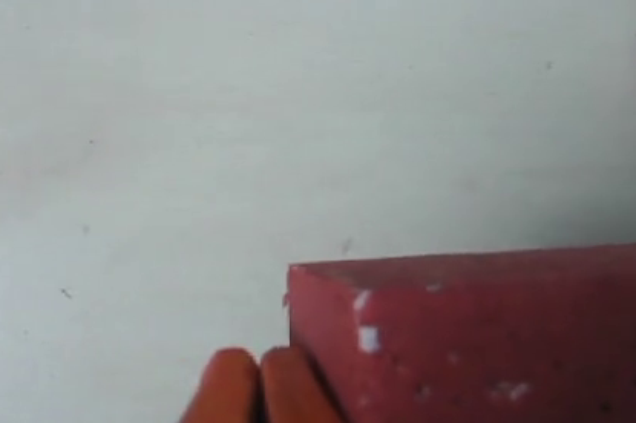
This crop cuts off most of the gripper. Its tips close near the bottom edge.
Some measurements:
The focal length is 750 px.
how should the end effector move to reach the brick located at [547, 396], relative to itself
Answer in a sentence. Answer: In the tool frame, the brick located at [547, 396] is offset from the fingertips by 0.035 meters to the right, 0.018 meters up and 0.022 meters back.
